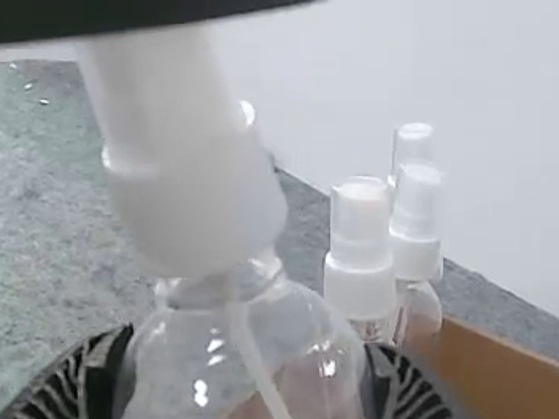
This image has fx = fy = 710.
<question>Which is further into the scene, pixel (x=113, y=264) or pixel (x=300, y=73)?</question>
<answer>pixel (x=300, y=73)</answer>
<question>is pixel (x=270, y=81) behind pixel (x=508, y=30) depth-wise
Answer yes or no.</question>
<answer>yes</answer>
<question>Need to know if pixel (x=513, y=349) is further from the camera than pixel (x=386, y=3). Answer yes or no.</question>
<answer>no</answer>
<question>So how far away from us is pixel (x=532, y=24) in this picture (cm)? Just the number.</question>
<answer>45.7</answer>
